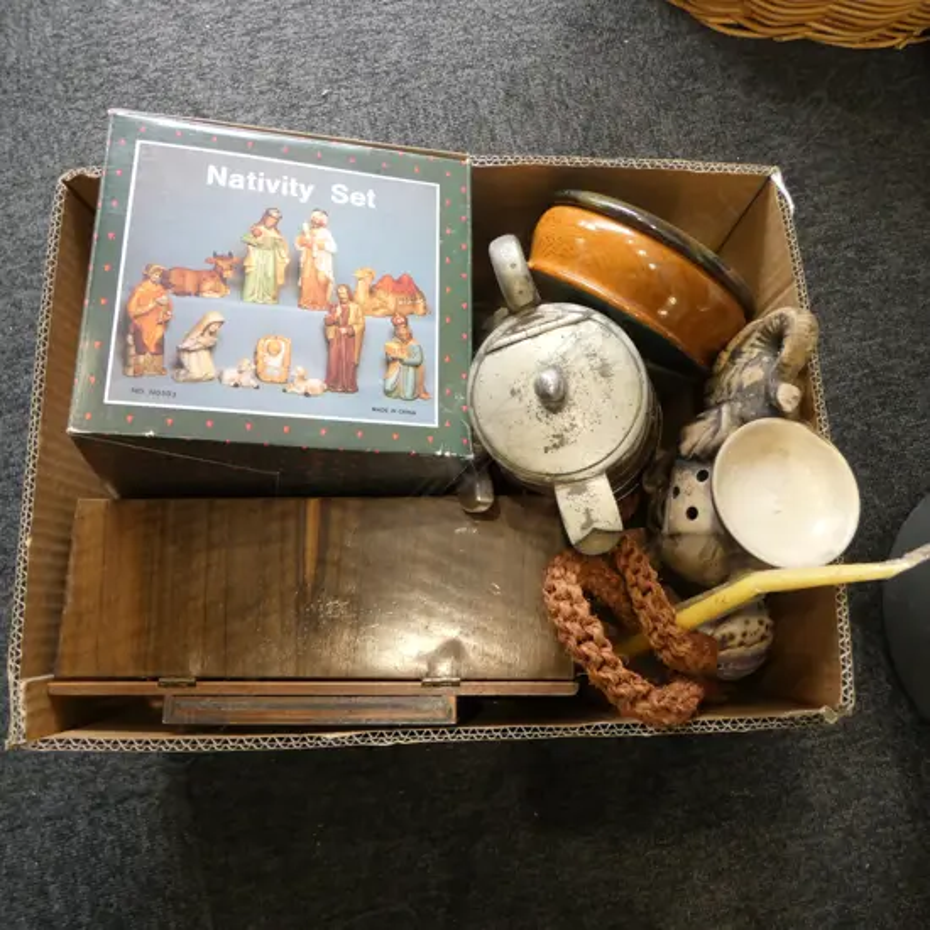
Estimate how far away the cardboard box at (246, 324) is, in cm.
52.4
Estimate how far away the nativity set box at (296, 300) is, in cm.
52.4
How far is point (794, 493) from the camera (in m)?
0.455
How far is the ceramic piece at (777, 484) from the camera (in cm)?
47.2
